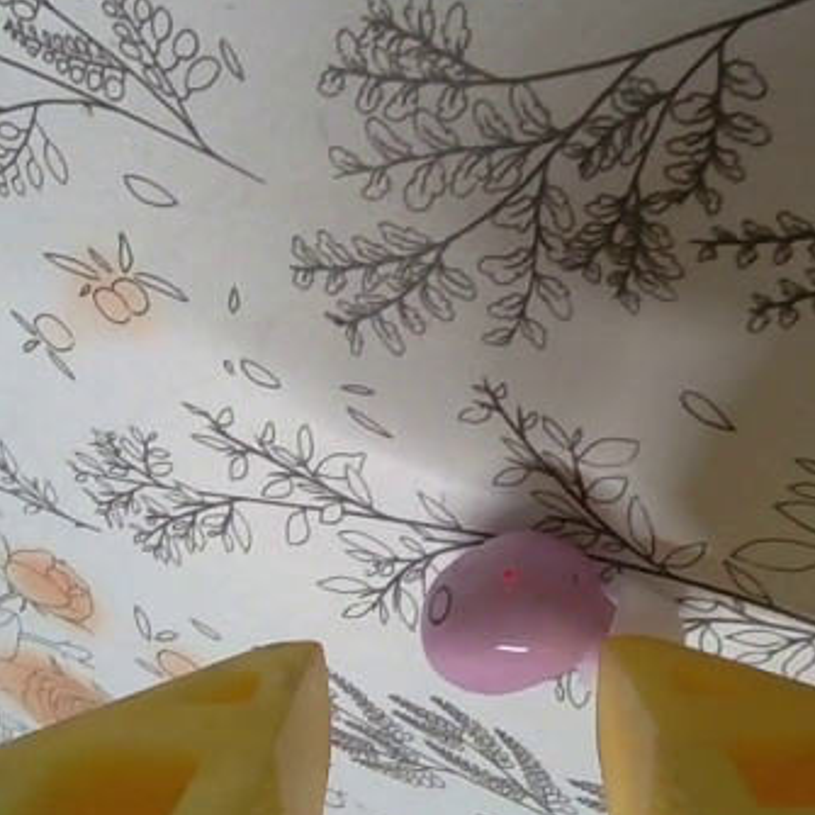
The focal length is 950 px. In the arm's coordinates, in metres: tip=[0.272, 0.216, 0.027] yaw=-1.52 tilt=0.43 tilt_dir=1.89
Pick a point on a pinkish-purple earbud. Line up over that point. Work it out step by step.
Pinkish-purple earbud: at (519, 611)
Spot straight below the gripper: (488, 633)
Error right in the image ≈ 0.003 m
Error up in the image ≈ 0.003 m
Image right, in the arm's axes = (cos(yaw), sin(yaw)) = (cos(-1.52), sin(-1.52)) = (0.051, -0.999)
Image up, in the arm's axes = (-sin(yaw), cos(yaw)) = (0.999, 0.051)
Move = error right · image right + error up · image up = 0.003 · (0.051, -0.999) + 0.003 · (0.999, 0.051) = (0.003, -0.003) m
Goal = tip + move = (0.272, 0.216) + (0.003, -0.003) = (0.275, 0.213) m
Length of the move = √(0.003² + (-0.003)²) = 0.004 m
Lined up before the move (within 0.02 m)? 0.004 < 0.02, so yes
